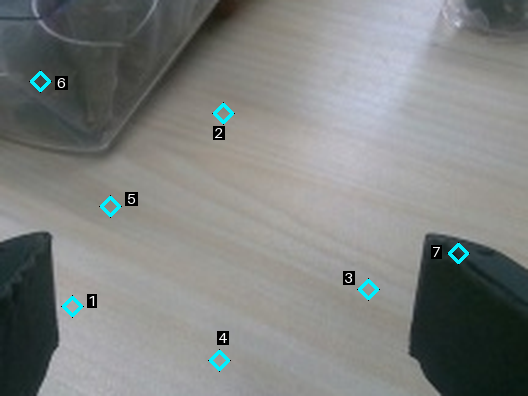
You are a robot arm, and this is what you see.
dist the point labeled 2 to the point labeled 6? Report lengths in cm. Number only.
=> 7.5
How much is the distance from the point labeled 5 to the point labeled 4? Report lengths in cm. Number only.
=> 6.5
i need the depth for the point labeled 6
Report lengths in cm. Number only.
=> 15.7
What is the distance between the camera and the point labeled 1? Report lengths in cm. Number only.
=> 14.7
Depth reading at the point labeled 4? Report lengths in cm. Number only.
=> 14.1
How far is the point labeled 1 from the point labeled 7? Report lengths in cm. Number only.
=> 10.5
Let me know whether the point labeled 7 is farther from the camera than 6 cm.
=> Yep.
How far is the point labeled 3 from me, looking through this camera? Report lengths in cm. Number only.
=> 16.1
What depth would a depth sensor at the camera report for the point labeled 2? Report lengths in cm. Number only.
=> 21.1
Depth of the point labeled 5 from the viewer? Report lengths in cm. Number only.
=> 17.3
